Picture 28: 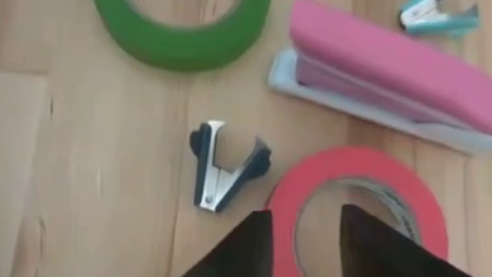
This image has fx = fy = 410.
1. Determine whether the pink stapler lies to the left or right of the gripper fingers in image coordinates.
right
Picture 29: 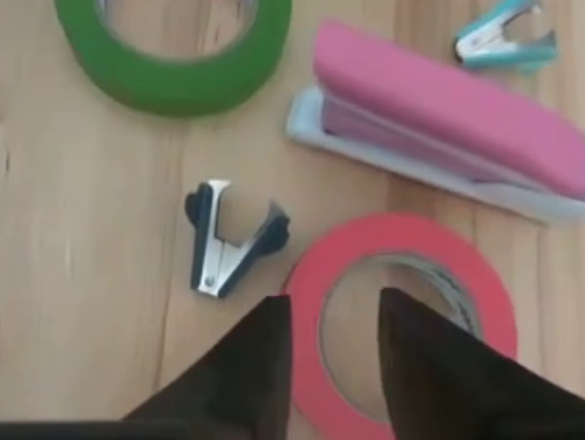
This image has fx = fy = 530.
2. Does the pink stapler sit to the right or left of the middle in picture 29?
right
